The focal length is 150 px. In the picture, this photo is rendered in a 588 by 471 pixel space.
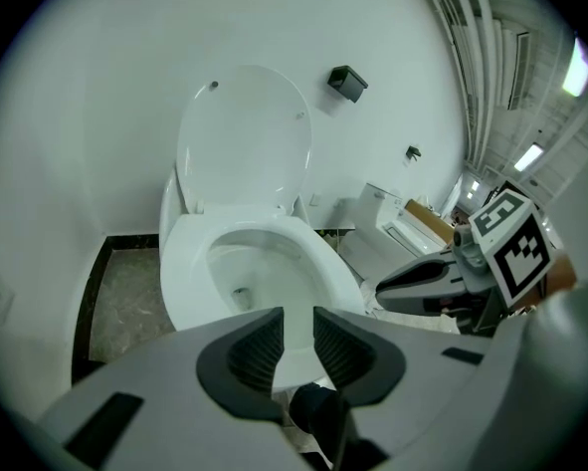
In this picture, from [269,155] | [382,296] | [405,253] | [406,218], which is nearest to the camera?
[382,296]

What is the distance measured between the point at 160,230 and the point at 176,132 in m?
0.47

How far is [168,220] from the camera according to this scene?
28.1 cm

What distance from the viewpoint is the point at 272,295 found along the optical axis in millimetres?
487

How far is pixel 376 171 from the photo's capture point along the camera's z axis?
3.721ft

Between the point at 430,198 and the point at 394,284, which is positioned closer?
the point at 394,284

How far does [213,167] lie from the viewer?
339 mm

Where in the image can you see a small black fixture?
(348, 82)

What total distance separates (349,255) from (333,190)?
0.54 metres

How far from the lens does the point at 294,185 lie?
47.4 cm

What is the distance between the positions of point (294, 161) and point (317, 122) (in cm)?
45.2

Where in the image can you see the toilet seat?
(324, 265)

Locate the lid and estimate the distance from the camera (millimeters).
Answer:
(245, 141), 353 millimeters

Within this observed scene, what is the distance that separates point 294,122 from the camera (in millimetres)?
384

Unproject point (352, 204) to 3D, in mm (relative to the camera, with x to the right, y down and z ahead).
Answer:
(523, -277, 1267)

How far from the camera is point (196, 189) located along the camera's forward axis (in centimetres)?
33.4

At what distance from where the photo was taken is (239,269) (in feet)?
1.52

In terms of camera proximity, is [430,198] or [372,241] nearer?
[372,241]

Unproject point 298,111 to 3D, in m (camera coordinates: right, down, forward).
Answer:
(0.013, -0.370, 0.369)

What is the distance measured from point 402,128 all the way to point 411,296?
1.49 m
